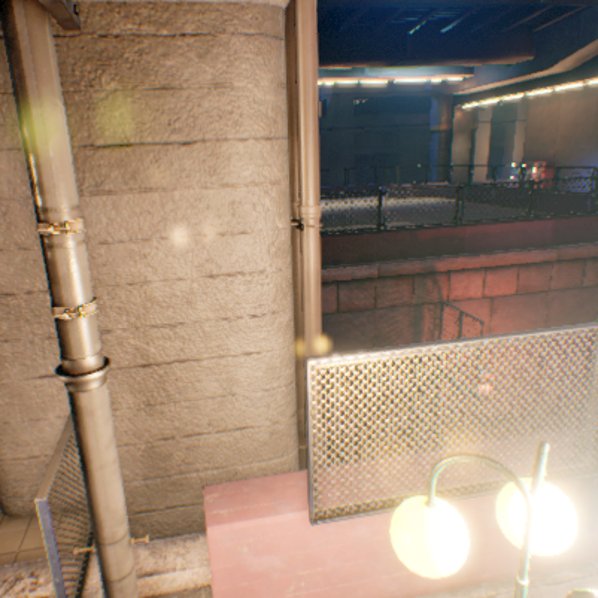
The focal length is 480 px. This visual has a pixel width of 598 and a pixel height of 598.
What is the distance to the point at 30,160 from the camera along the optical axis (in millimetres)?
2127

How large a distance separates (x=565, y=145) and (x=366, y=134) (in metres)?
18.7

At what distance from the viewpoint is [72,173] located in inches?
87.7

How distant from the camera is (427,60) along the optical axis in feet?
82.4

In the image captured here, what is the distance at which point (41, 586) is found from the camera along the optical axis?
3649mm

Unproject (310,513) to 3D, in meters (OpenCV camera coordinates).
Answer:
(0.06, 1.40, 3.14)

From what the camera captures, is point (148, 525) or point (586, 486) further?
point (148, 525)

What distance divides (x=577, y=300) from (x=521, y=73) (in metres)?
16.5

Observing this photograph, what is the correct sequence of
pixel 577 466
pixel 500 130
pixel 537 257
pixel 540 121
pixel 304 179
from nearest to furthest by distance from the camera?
pixel 577 466
pixel 304 179
pixel 537 257
pixel 540 121
pixel 500 130

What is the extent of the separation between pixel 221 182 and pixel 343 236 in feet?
34.3

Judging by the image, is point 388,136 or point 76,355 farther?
point 388,136

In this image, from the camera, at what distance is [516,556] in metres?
4.03

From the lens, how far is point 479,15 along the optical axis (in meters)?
23.7

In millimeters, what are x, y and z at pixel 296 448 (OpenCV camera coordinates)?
(-55, 1603, 5153)

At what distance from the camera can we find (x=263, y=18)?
12.7ft

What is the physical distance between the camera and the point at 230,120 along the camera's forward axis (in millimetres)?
3965

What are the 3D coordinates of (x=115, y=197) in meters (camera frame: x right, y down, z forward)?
(-1.55, -0.85, 3.89)

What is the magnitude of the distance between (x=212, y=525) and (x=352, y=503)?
975 mm

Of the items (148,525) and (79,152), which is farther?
(148,525)

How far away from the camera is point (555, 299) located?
16616mm

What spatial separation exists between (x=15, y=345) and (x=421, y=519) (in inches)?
146

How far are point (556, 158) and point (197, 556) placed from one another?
3732cm

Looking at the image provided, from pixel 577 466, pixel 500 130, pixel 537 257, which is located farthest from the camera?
pixel 500 130
